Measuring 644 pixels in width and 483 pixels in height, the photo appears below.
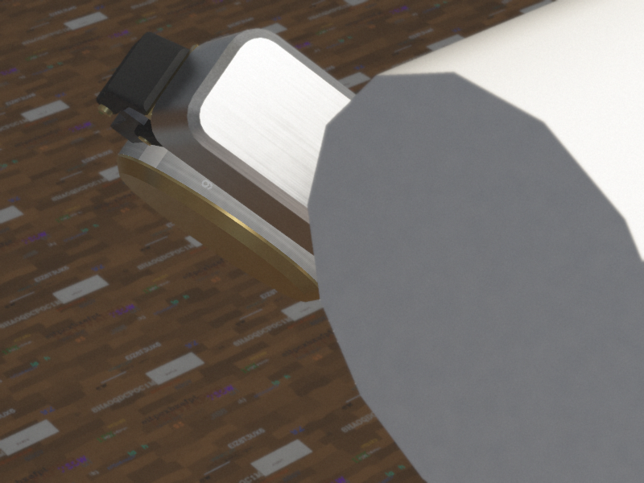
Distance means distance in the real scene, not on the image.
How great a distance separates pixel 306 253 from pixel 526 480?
0.282 m

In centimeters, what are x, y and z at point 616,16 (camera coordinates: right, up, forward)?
(4.9, 3.7, 29.8)

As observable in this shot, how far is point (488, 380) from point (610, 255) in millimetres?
43

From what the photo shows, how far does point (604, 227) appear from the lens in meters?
0.268

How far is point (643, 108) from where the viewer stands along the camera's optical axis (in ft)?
0.910

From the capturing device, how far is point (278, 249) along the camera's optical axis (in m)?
0.576

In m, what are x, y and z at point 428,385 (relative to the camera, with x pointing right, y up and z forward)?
(0.019, -0.025, 0.317)

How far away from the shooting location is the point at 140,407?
1.978 meters

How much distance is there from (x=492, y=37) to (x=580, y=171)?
4.3 cm

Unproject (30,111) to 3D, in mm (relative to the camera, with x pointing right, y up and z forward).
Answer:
(-406, 181, 2507)

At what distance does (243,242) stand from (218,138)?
0.130 m

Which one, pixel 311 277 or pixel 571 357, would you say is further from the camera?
pixel 311 277

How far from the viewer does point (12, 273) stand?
2.184m

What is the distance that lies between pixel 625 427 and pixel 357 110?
7.0 centimetres

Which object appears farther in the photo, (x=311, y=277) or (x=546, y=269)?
(x=311, y=277)

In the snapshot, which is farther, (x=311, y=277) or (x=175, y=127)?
(x=311, y=277)

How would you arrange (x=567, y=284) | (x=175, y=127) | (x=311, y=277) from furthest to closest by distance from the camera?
(x=311, y=277) → (x=175, y=127) → (x=567, y=284)

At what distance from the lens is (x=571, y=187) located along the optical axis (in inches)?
10.63

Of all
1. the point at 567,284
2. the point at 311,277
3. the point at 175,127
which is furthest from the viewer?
the point at 311,277

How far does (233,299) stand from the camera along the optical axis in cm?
214.8

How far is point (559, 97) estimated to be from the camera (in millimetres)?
275

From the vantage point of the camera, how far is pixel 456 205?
293 mm

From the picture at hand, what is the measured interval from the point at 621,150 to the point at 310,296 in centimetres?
33.7
